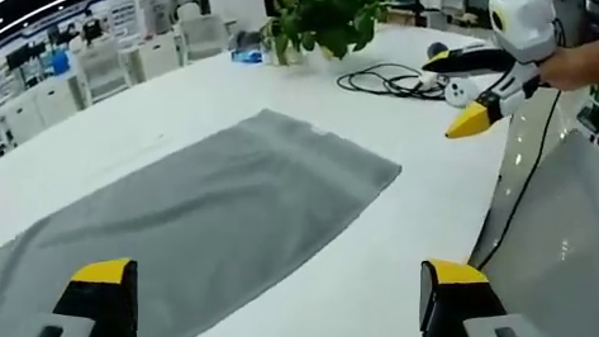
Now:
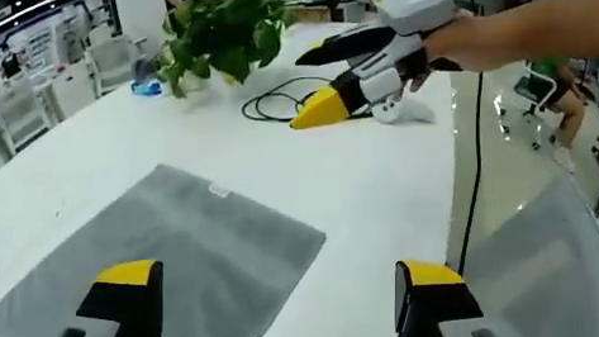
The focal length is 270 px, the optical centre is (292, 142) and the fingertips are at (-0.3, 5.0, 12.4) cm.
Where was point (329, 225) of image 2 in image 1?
[405, 162]
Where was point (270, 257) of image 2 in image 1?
[355, 177]
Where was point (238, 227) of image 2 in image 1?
[332, 155]
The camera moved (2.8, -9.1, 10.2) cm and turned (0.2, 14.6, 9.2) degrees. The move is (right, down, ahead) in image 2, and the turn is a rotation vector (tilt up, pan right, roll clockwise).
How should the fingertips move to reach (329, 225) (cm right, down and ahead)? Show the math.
Same point in image 1: (405, 162)
Lens distortion: small
Corrected for the turn = (405, 162) rotated by (-0.2, -14.6, -9.2) degrees = (332, 150)
Disparity in y = 150 - 225 = -75 px
Pixels from centre = 150 - 142 = 8 px
Depth = (focal length * move down - pixels from centre * move ahead) / disparity = (270 * (-9.1) - 8 * 10.2) / (-75) = (-2457 - 81.6) / (-75) = -2538.6 / (-75) = 33.8 cm
Right of the camera ~ 4.8 cm
Down from the camera ~ 10.8 cm
From the fingertips = (right, down, depth) - fingertips = (4.8, 10.8, 33.8) - (-0.3, 5.0, 12.4) = (5.1, 5.8, 21.4) cm
Would closing now pinch that exact spot? no
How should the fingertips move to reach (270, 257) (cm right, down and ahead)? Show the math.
Same point in image 1: (355, 177)
Lens distortion: too large to triangulate
Estimated depth ~ 29.8 cm
Right of the camera ~ -2.6 cm
Down from the camera ~ 13.6 cm
From the fingertips = (right, down, depth) - fingertips = (-2.6, 13.6, 29.8) - (-0.3, 5.0, 12.4) = (-2.3, 8.6, 17.4) cm
Would closing now pinch that exact spot? no
